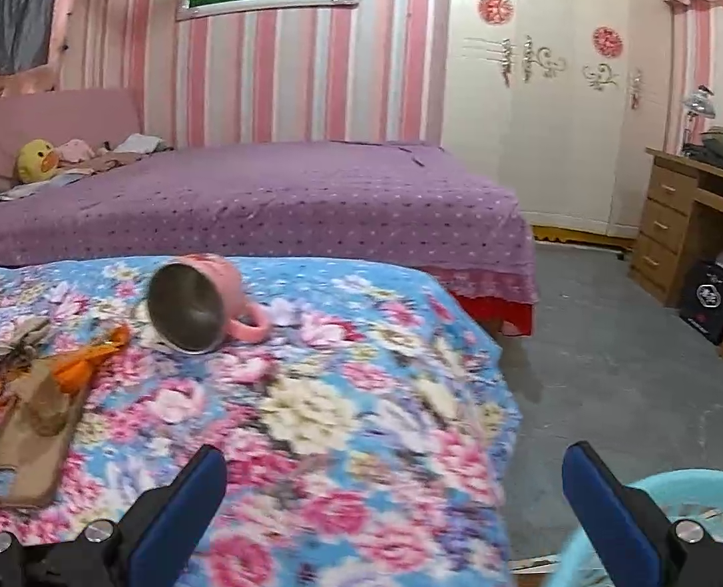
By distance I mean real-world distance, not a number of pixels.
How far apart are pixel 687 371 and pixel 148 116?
3.601 meters

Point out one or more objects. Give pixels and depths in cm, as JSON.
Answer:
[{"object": "wooden desk", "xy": [718, 220], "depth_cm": 136.2}, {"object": "bag", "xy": [78, 370], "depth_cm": 25.6}, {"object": "purple bed", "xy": [258, 200], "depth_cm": 98.5}]

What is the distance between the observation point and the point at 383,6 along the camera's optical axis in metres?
2.357

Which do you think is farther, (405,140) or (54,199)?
(405,140)

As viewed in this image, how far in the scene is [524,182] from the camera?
226.9cm

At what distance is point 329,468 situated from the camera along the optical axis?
0.212 m

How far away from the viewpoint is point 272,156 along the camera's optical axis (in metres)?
1.716

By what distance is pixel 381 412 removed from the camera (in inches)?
9.73

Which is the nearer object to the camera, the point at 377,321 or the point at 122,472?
the point at 122,472

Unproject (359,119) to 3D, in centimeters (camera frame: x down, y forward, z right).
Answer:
(-122.9, 271.5, -2.7)

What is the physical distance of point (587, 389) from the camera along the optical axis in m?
1.050

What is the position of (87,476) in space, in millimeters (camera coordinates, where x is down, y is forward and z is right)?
(106, 190, -170)

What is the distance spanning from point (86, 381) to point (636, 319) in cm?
183.2

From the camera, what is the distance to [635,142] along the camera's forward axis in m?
2.099

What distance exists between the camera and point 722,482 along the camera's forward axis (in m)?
0.169

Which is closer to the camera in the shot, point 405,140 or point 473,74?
point 473,74

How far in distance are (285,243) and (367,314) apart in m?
0.678

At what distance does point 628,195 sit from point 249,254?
2440 millimetres
